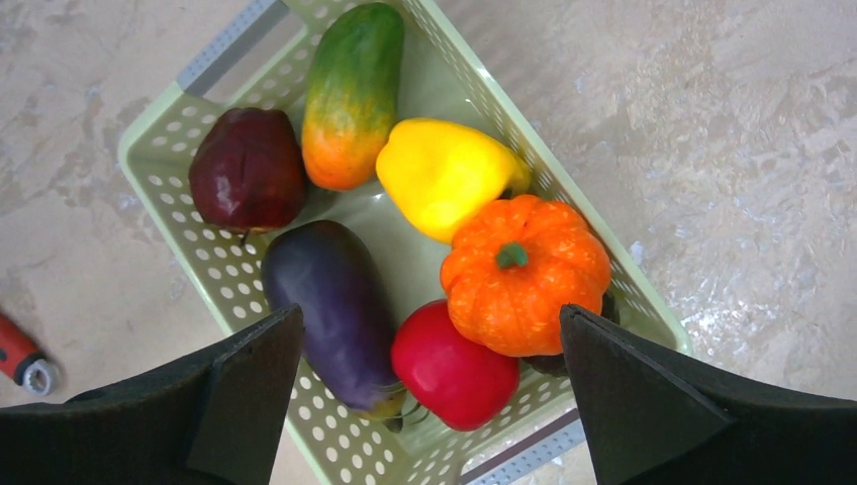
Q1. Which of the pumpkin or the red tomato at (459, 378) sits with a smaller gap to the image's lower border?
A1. the red tomato

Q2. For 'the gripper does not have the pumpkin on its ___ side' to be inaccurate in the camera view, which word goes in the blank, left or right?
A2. right

